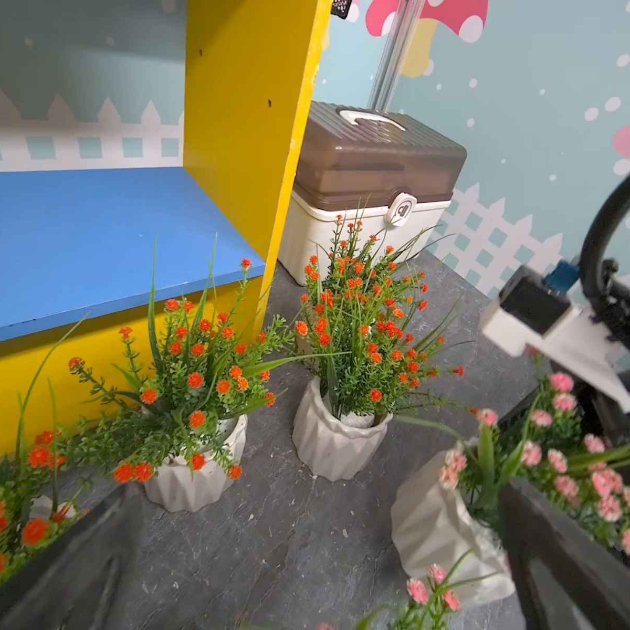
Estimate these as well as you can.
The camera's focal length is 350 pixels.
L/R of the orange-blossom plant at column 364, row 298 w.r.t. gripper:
Right
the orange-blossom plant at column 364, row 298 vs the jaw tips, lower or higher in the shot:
Higher
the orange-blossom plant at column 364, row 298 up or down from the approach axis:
Down
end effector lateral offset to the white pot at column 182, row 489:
11 cm left
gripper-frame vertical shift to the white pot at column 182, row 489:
15 cm down
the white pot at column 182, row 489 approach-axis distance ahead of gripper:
12 cm
